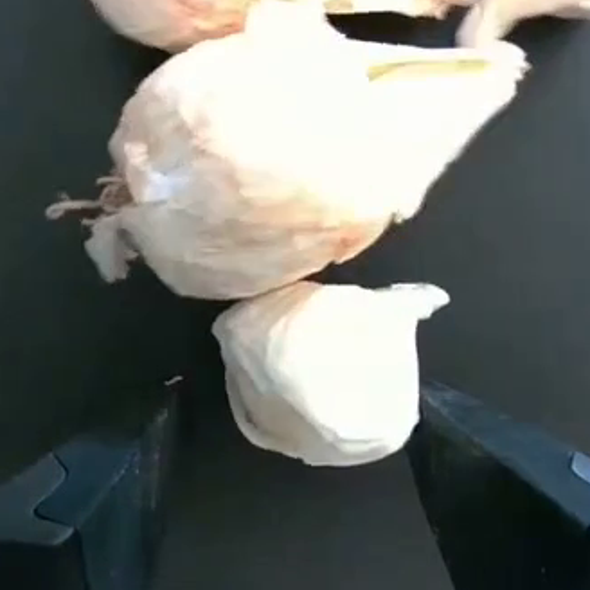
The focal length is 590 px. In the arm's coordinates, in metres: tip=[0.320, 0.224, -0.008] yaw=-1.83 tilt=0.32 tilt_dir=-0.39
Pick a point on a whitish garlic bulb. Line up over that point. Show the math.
Whitish garlic bulb: at (319, 340)
Going straight down, the gripper lands at: (310, 416)
Gap right in the picture ≈ -0.002 m
Gap up in the picture ≈ 0.016 m
Picture right, in the arm's axes = (cos(yaw), sin(yaw)) = (cos(-1.83), sin(-1.83)) = (-0.256, -0.967)
Picture up, in the arm's axes = (-sin(yaw), cos(yaw)) = (0.967, -0.256)
Move = gap right * picture right + gap up * picture up = -0.002 * (-0.256, -0.967) + 0.016 * (0.967, -0.256) = (0.016, -0.002) m
Goal = tip + move = (0.320, 0.224) + (0.016, -0.002) = (0.336, 0.222) m
Length of the move = sqrt(0.016^2 + (-0.002)^2) = 0.016 m
Lined up already (within 0.02 m)? 0.016 < 0.02, so yes
